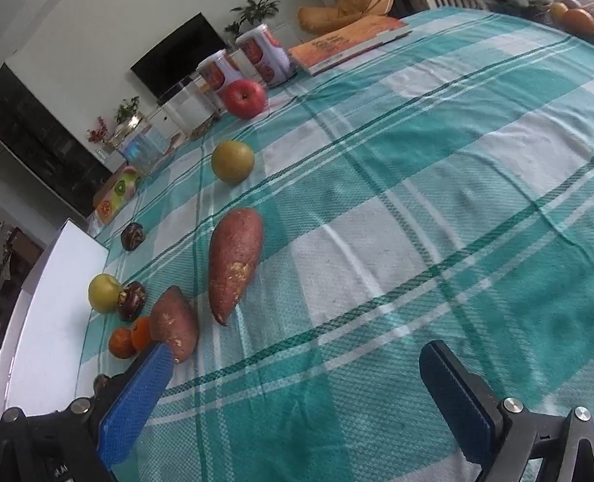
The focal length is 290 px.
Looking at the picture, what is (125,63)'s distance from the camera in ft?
7.070

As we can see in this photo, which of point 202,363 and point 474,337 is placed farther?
point 202,363

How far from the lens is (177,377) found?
202 millimetres

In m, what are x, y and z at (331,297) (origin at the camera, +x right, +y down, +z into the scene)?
(0.022, 0.036, 0.180)

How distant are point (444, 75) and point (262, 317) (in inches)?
12.72

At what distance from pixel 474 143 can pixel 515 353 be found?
164 mm

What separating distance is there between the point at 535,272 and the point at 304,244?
0.527ft

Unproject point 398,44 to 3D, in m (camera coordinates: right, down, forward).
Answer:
(0.167, -0.329, 0.383)

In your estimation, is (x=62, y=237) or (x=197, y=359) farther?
(x=62, y=237)

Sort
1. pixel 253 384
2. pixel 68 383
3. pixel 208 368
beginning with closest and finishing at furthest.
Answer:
pixel 253 384
pixel 208 368
pixel 68 383

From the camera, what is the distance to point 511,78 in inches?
8.43

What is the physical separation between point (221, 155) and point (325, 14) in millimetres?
1974

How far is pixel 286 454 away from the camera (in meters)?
0.130

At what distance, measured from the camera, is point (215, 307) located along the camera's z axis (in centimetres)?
19.5

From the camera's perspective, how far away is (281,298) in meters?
0.198

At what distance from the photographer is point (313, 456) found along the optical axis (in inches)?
4.82

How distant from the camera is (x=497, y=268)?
135 millimetres

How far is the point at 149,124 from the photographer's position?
0.511m

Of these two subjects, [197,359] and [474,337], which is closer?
[474,337]

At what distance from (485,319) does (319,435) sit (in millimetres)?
106

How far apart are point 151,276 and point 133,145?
35.1cm

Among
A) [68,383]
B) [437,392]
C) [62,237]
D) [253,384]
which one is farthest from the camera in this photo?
[62,237]

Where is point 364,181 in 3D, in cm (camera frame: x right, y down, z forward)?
(5.5, -4.9, 22.9)
